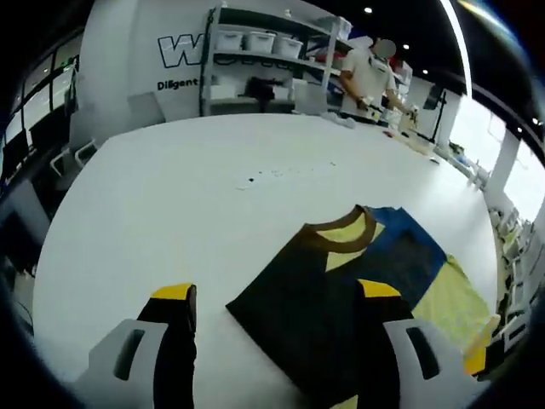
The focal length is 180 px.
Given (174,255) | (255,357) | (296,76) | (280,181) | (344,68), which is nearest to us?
(255,357)

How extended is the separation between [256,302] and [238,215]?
130 millimetres

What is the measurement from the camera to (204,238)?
0.21 metres

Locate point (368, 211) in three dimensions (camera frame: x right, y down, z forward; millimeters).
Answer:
(160, 13, 287)

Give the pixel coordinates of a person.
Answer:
(370, 77)

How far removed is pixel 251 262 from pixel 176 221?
12.4cm

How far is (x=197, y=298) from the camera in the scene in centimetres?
15.1

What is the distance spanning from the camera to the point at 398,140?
39.67 inches

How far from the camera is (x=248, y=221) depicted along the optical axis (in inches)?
9.75

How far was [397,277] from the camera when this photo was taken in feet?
0.61

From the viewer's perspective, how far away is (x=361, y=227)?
0.26 metres

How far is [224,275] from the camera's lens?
178 mm

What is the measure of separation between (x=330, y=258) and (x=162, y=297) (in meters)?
0.18

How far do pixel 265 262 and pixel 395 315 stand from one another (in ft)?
0.51

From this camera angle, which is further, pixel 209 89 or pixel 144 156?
pixel 209 89

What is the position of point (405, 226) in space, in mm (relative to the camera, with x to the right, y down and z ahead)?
(236, 40, 267)

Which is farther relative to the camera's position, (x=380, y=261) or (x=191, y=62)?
(x=191, y=62)

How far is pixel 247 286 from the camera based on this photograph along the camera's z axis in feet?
0.56
